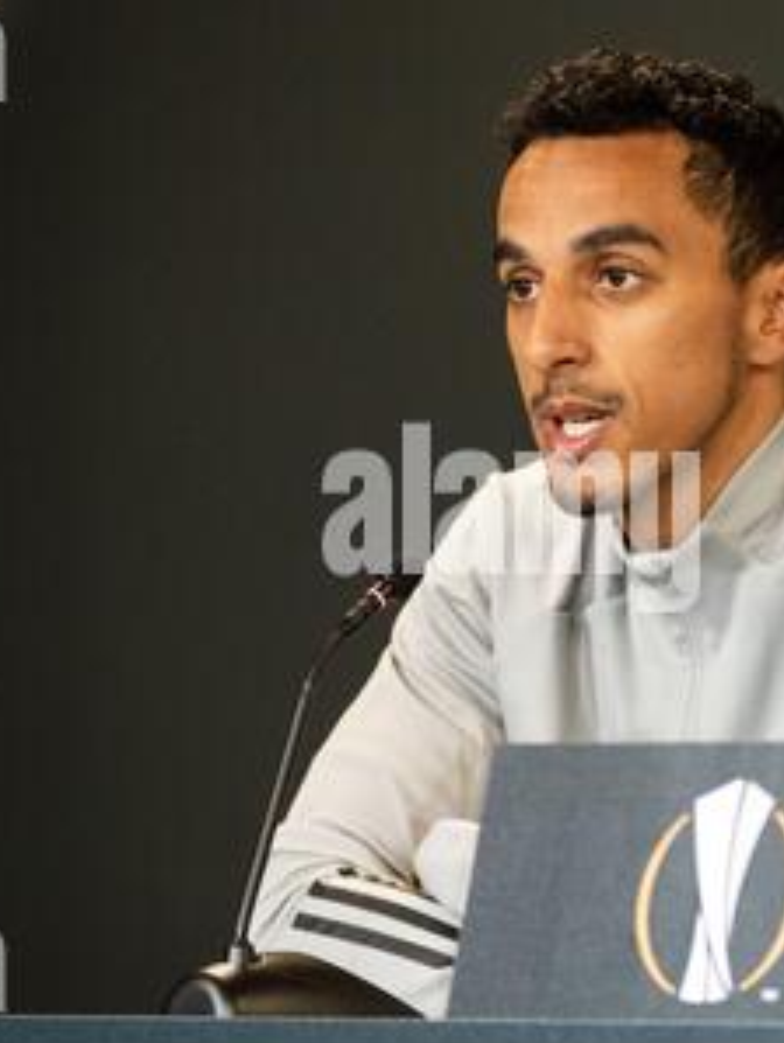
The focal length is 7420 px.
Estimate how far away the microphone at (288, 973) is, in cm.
341.6
